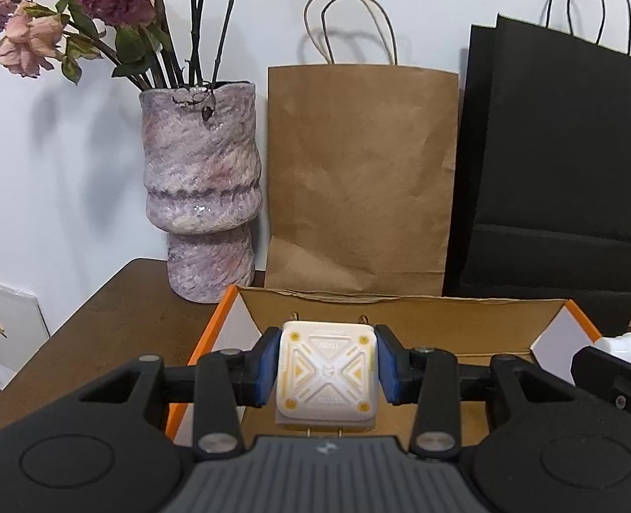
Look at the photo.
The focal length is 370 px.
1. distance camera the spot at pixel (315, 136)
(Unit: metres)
0.389 metres
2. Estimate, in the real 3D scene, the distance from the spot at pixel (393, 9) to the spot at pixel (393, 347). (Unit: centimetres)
39.9 centimetres
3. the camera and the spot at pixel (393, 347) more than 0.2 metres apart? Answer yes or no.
no
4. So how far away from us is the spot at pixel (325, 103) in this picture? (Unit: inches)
14.7 inches
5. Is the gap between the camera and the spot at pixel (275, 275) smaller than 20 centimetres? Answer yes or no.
no
